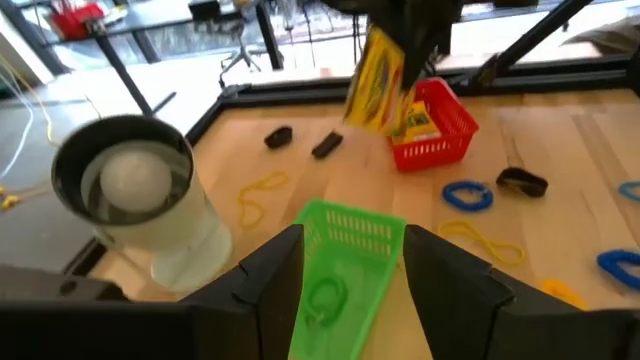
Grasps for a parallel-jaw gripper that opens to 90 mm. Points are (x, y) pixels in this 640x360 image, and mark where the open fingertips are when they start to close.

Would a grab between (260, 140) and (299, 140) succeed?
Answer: Yes

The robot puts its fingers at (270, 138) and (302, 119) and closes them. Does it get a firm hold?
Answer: No

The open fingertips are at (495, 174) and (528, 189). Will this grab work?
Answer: No

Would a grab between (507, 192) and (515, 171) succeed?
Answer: Yes

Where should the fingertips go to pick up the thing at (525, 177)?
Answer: [[488, 175], [557, 195]]

